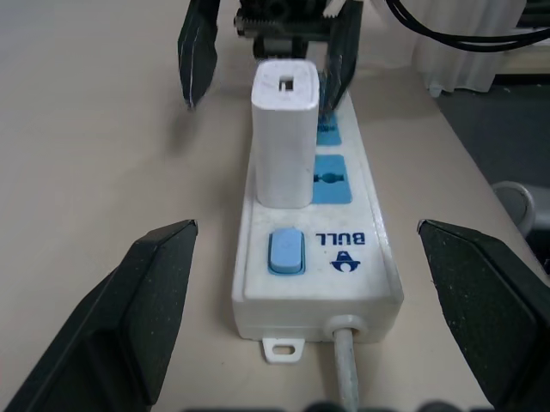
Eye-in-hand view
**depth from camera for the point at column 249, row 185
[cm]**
It's roughly 14.9 centimeters from the lens.

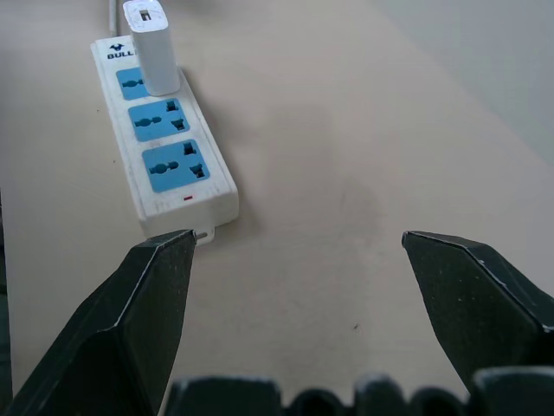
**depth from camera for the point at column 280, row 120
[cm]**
It's roughly 28.4 centimeters from the lens.

